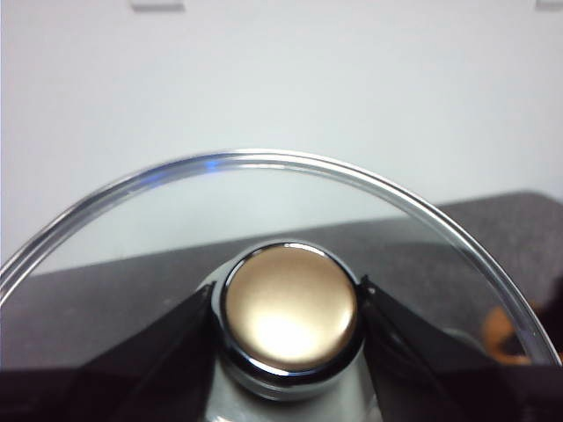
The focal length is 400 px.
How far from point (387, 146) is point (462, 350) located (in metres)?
0.885

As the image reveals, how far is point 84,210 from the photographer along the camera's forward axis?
19.1 centimetres

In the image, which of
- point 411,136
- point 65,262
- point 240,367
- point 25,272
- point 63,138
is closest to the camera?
point 240,367

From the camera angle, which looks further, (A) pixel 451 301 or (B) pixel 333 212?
(B) pixel 333 212

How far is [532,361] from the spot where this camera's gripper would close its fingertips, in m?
0.117

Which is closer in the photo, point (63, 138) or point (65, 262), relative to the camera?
point (63, 138)

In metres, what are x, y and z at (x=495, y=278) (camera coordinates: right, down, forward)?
(0.099, 0.032, 0.191)

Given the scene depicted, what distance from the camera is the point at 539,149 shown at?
1.079 metres

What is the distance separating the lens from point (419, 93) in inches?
35.12

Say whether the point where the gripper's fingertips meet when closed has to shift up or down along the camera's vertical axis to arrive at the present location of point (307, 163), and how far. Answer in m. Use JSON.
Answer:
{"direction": "up", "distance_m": 0.055}

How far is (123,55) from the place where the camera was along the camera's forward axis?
0.691m

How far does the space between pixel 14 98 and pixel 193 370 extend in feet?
2.469

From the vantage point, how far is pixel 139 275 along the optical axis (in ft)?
2.597

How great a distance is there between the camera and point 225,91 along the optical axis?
2.504 ft

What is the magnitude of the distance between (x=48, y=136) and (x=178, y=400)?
0.757 meters

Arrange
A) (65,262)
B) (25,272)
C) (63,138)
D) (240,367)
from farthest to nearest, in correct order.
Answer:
(65,262), (63,138), (25,272), (240,367)

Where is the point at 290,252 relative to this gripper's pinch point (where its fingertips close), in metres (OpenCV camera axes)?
(0.001, -0.015, -0.012)

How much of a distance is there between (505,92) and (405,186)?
12.60 inches

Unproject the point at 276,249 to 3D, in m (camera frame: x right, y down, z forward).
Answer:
(-0.004, 0.011, 0.121)

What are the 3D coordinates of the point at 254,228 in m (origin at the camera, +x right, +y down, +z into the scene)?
(-0.078, 0.038, 0.921)

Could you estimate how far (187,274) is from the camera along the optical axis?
79.6 cm

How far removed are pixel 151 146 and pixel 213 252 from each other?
0.836ft

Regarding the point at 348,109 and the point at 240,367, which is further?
the point at 348,109

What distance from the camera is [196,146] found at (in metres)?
0.793

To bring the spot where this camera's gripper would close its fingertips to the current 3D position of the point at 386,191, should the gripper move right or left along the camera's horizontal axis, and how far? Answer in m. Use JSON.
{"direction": "right", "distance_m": 0.055}

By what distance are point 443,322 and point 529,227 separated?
0.444m

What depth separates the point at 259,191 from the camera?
884 mm
